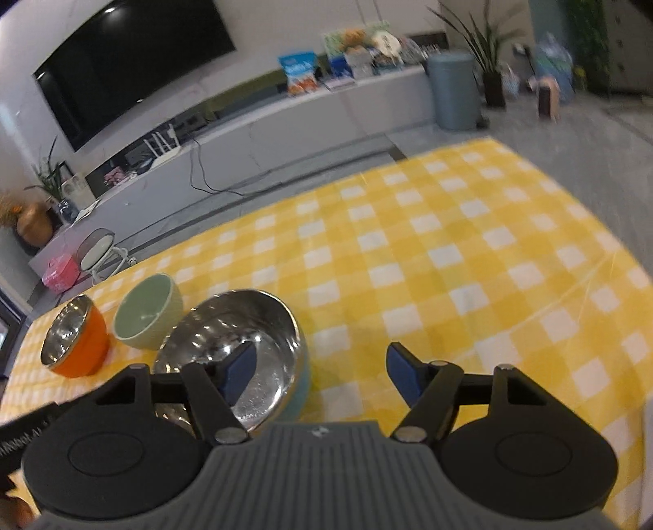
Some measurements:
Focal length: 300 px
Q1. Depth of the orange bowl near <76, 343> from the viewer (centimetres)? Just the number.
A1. 27.5

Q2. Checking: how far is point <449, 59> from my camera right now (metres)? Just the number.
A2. 1.017

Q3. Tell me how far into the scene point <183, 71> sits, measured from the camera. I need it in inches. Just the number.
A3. 47.1

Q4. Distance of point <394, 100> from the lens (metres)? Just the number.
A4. 1.333

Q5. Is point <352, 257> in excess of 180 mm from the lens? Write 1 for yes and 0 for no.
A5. 1

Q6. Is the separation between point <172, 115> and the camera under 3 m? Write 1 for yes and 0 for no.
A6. 1

